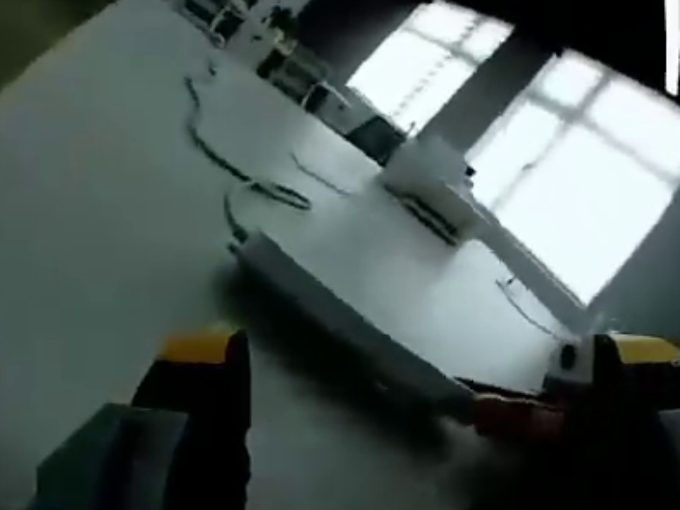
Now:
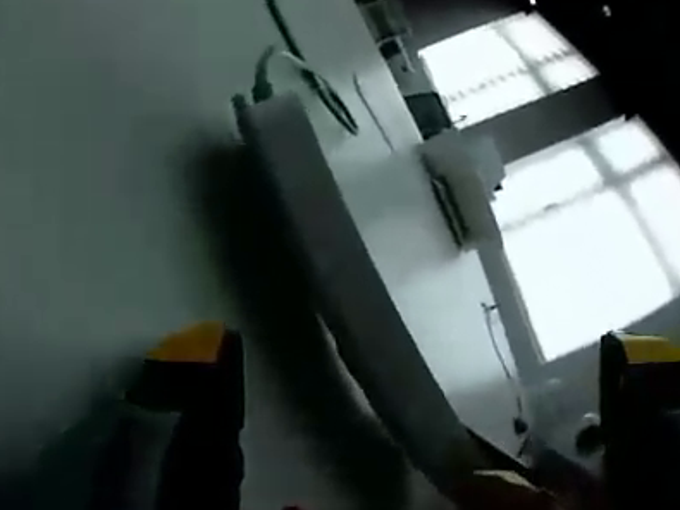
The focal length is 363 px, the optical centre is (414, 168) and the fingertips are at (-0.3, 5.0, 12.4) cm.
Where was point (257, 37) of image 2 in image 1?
[209, 187]
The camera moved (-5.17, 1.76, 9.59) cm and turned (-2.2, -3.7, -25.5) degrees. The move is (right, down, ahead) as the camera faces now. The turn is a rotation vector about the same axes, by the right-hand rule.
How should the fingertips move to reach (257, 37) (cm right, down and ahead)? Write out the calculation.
Same point in image 1: (209, 187)
Lens distortion: too large to triangulate
Depth ~ 24.9 cm
Right of the camera ~ -12.2 cm
Down from the camera ~ -10.2 cm
Offset = (right, down, depth) - fingertips = (-12.2, -10.2, 24.9) - (-0.3, 5.0, 12.4) = (-11.9, -15.2, 12.5) cm
Between the fingers? no
